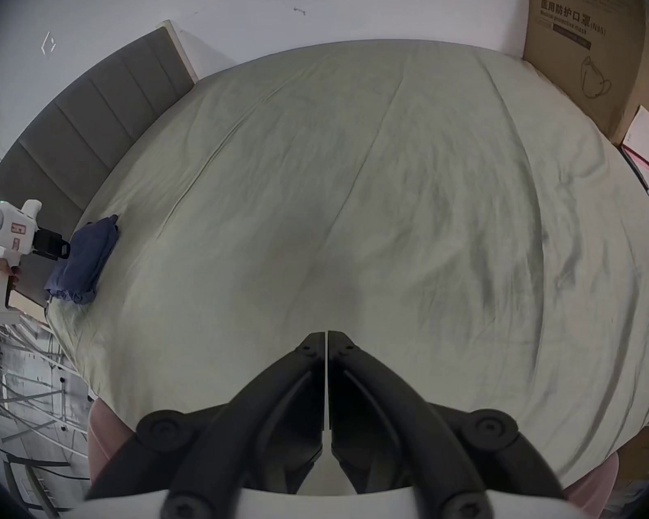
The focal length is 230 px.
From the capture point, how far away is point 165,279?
0.802 ft

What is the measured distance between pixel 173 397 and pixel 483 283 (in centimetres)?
31.7

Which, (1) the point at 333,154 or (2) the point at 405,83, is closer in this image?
(1) the point at 333,154

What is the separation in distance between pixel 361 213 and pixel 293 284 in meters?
0.10

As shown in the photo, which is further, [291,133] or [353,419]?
[291,133]

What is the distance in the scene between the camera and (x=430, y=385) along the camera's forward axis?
150mm

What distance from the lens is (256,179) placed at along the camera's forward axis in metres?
0.29

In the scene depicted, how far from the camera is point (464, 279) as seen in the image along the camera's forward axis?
7.15 inches

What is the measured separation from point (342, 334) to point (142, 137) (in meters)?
0.92

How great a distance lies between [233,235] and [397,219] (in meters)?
0.18

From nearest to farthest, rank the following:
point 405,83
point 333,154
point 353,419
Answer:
point 353,419 < point 333,154 < point 405,83

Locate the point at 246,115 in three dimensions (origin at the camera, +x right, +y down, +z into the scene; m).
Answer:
(-0.163, -0.294, 0.398)

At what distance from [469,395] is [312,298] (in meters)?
0.16

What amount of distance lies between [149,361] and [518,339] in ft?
1.21

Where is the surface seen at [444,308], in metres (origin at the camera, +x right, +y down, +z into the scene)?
(0.099, 0.042, 0.175)

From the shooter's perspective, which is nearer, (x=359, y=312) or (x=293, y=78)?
(x=359, y=312)

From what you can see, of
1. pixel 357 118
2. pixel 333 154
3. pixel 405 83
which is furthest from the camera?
pixel 405 83

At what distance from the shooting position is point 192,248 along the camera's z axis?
257 millimetres

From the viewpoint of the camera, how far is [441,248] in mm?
199

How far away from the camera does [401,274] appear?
7.73 inches

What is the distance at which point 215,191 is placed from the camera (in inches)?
11.69

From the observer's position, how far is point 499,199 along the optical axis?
0.679 ft

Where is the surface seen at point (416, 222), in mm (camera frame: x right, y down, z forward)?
(92, -36, 216)
